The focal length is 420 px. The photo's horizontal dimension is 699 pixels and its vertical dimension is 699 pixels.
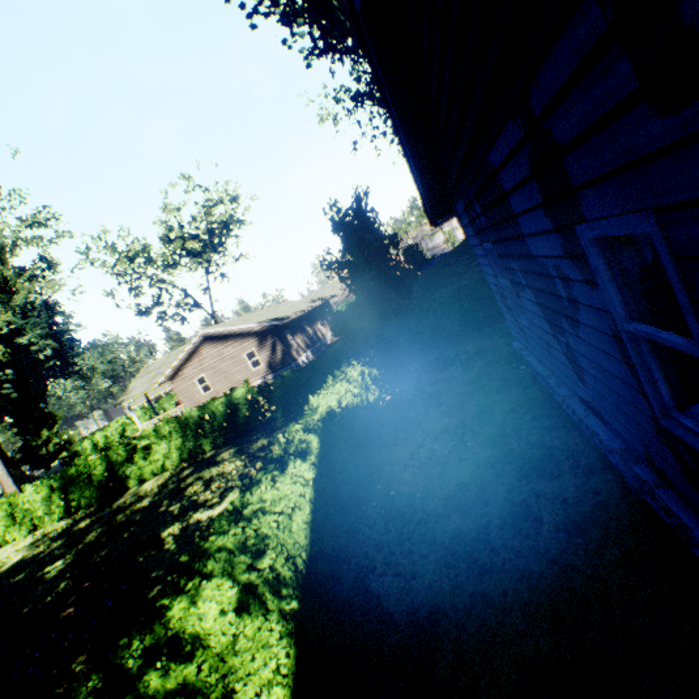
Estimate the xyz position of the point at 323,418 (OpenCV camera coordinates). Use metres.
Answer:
(-0.56, 1.52, 9.24)

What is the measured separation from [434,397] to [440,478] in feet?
15.3

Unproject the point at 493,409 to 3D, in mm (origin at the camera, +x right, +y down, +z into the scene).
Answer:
(3325, 1385, 9559)

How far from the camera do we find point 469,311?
58.4 ft

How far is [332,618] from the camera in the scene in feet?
19.0

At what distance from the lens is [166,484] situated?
19632 mm

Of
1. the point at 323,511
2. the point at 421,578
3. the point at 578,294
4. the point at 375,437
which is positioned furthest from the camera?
the point at 375,437

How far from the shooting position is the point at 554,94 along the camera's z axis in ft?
7.33

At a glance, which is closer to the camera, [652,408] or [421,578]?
[652,408]

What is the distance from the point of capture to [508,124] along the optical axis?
318 cm

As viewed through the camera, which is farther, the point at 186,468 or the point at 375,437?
the point at 186,468

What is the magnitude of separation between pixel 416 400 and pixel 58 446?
68.5 metres

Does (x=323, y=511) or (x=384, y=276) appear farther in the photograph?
(x=384, y=276)

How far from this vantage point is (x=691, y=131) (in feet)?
4.59

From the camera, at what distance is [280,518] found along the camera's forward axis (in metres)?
5.89

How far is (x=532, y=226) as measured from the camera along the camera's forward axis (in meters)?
3.89

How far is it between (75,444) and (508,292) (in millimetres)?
74297

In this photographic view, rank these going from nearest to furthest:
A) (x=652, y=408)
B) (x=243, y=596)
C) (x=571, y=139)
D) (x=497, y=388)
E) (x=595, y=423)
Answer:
(x=571, y=139)
(x=652, y=408)
(x=243, y=596)
(x=595, y=423)
(x=497, y=388)

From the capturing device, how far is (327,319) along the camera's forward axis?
48.0 meters

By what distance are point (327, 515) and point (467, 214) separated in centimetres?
592

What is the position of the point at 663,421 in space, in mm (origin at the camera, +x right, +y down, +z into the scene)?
(2256, 516, 2935)

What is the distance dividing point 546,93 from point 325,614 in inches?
258

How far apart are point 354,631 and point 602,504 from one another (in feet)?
11.6
